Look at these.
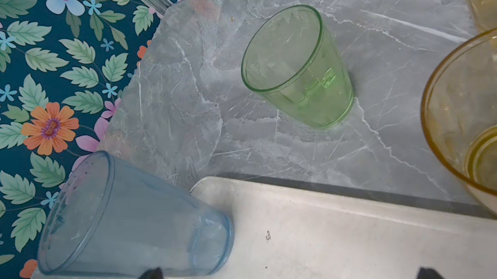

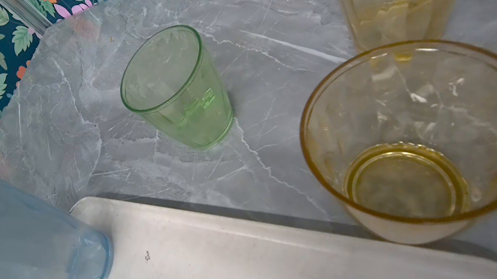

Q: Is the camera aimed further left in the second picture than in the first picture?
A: No
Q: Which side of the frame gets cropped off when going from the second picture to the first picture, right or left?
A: Right
